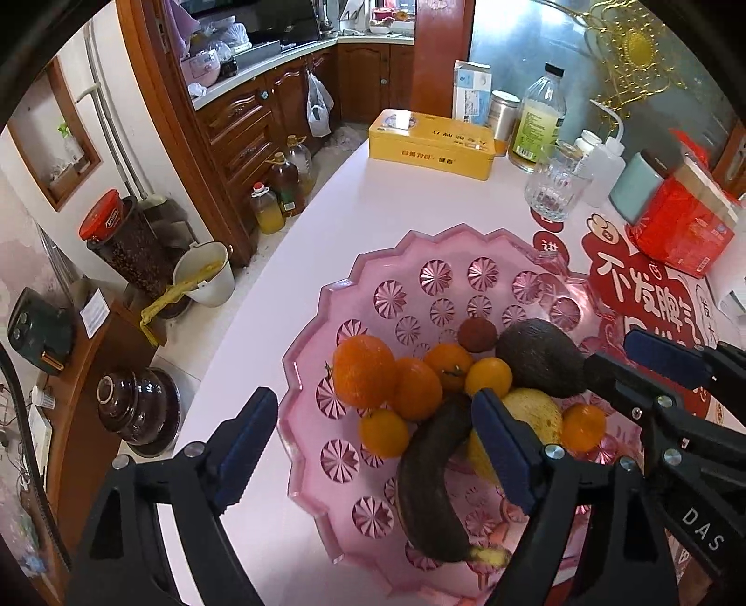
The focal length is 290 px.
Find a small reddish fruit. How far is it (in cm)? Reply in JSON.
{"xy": [477, 333], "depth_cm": 21.3}
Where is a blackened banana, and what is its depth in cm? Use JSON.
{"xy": [431, 485], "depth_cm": 15.0}
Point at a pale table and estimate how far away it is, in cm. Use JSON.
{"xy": [420, 196], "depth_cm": 33.9}
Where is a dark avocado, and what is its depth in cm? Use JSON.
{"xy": [541, 357], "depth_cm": 17.3}
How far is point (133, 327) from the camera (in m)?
0.83
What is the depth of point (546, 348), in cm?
17.3
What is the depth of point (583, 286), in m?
0.20
